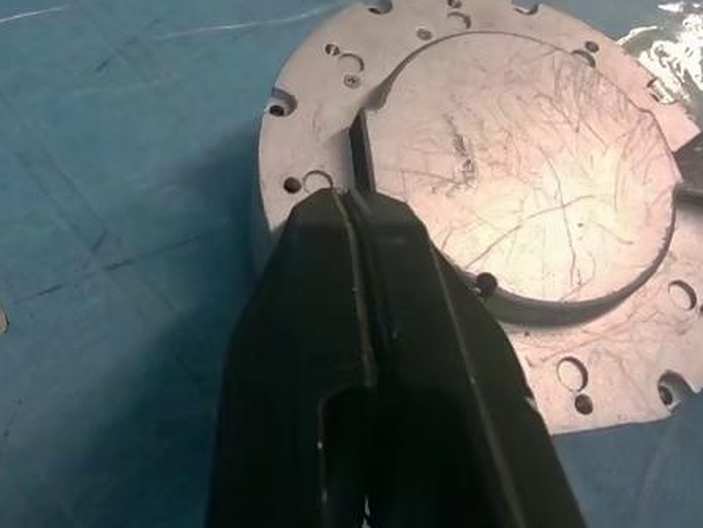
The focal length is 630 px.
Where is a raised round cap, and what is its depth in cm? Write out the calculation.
Location: (514, 188)
Opposite edges: (413, 55), (647, 278)
Span in the image = √((647 − 413)² + (278 − 55)²) = 323 px
Actual span ≈ 6.0 cm
Depth = focal length × actual span / span in the image = 630 × 6.0 / 323 = 11.7 cm
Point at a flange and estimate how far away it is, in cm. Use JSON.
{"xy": [316, 130], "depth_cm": 12.2}
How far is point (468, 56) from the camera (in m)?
0.130
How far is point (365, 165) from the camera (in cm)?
11.2
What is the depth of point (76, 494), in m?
0.099
